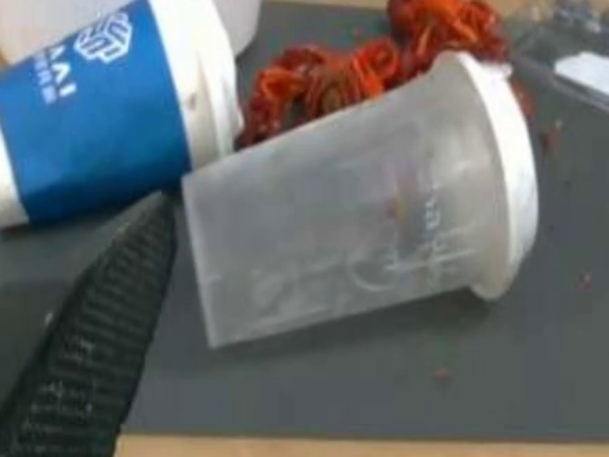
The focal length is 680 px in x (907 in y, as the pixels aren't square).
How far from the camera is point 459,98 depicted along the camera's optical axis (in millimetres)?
288

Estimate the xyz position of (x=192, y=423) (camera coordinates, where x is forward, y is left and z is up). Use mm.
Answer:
(282, 43, -57)

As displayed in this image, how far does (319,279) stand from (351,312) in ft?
0.094

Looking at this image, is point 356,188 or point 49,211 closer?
point 356,188

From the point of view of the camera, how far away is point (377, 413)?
0.283 metres

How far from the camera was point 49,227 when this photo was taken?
367 millimetres

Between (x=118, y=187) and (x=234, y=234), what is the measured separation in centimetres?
10.9

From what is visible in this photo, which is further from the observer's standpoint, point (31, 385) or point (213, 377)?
point (213, 377)

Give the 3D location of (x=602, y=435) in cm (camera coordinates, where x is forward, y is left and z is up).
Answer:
(27.1, -12.3, -6.4)

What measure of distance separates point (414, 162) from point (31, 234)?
0.203 m

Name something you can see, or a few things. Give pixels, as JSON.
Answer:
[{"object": "clear cup", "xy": [365, 214]}]

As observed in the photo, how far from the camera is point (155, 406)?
0.945 feet

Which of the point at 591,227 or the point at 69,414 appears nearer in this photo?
the point at 69,414

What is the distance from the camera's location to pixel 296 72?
46.0cm

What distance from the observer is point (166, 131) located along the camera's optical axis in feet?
1.152

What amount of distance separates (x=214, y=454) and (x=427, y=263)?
10.2 cm

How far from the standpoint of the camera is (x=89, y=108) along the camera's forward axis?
1.119 feet

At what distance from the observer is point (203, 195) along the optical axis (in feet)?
0.929
